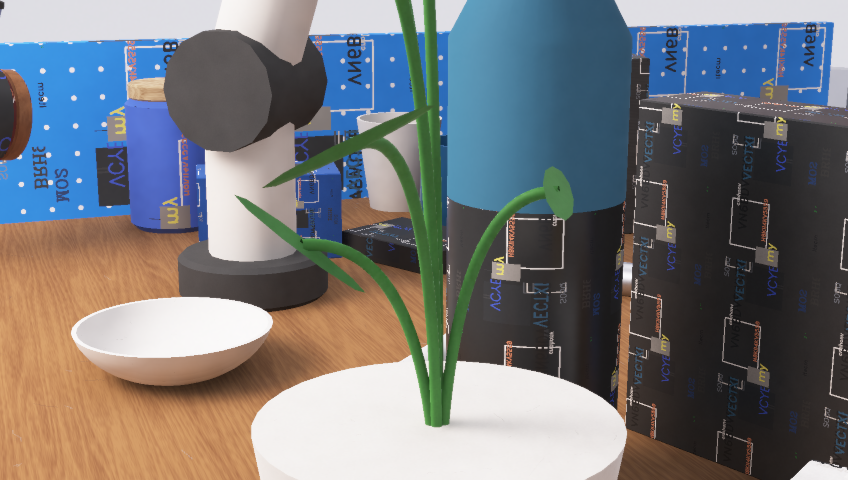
- Does the jar at 159,163 or the bowl at 172,337 sit farther from the camera?
- The jar
- Give the depth of the point at 318,176 relative to the camera. In cm, please.
- Approximately 108.9 cm
- At what distance from the camera does the point at 744,78 appear? In cm, please.
- Approximately 157.9 cm
- For this image, determine the depth of the point at 156,241. In cm, please.
- Approximately 116.8 cm
